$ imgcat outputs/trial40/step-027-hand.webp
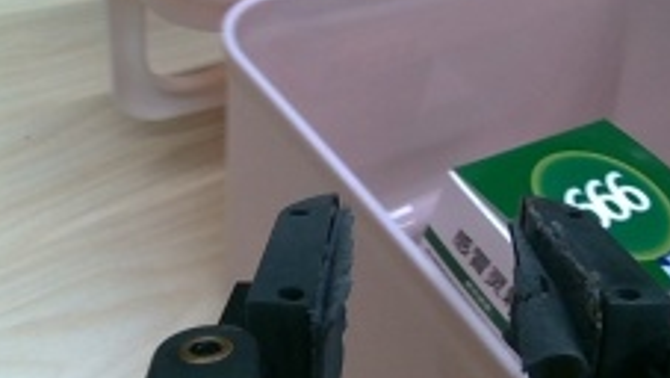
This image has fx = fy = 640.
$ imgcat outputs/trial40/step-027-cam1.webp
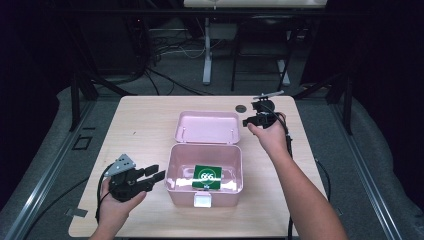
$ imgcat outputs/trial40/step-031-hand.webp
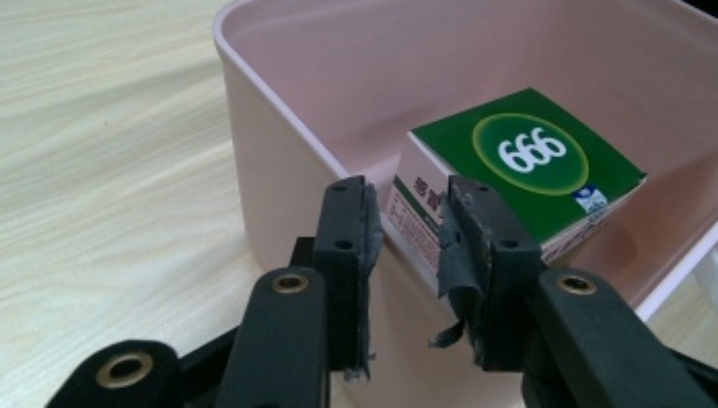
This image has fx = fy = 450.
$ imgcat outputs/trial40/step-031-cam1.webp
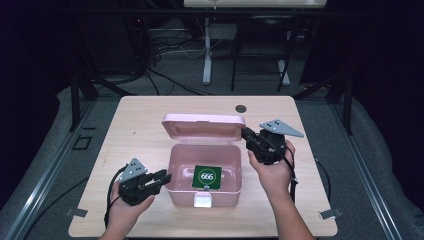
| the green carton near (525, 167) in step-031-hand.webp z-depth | 19.0cm |
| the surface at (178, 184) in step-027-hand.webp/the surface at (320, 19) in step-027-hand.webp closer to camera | the surface at (320, 19) in step-027-hand.webp |
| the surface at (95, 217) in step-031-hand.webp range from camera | 24.3cm |
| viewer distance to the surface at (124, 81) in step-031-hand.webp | 31.5cm |
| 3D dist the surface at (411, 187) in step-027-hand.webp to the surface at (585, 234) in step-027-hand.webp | 20.6cm |
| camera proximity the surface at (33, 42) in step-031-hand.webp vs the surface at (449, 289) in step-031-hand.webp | the surface at (449, 289) in step-031-hand.webp |
